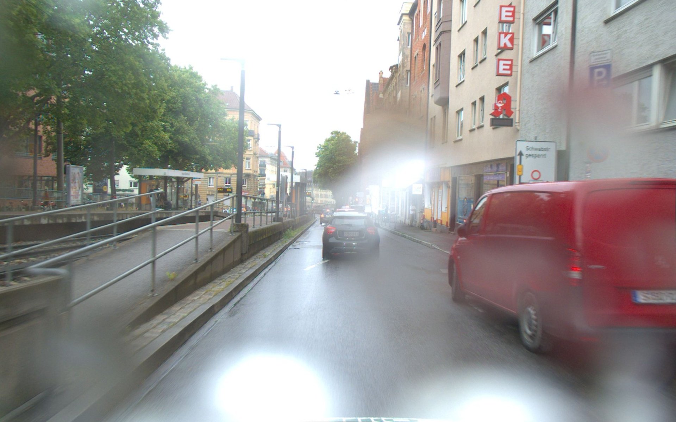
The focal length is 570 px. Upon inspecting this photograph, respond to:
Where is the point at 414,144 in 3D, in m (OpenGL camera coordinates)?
(5.94, 5.04, -47.37)

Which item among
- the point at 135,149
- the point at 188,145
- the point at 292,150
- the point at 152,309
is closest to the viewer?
the point at 152,309

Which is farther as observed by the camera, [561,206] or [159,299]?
[159,299]

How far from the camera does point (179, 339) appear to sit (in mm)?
5964

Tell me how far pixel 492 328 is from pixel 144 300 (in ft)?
14.4

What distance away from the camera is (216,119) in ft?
221

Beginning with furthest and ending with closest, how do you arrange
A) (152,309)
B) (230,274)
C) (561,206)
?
1. (230,274)
2. (152,309)
3. (561,206)

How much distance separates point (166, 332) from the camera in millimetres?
6014

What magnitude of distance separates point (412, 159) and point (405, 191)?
178 inches

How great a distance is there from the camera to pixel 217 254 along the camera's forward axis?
34.9ft

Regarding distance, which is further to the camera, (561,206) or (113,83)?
(113,83)

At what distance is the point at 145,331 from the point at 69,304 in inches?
76.2

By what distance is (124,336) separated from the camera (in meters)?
5.72

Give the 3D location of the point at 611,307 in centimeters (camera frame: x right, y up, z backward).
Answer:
(253, -90, -537)

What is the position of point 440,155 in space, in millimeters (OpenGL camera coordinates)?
(6046, 3117, -35575)

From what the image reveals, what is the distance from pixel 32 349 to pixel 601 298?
4.77m

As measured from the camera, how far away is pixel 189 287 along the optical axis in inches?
335

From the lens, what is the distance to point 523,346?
640 cm

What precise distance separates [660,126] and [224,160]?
63.3 m

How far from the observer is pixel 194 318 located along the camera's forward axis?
6842 mm

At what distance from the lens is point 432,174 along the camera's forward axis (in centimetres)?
3636

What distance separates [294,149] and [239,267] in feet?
70.1

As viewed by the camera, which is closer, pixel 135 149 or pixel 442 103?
pixel 442 103
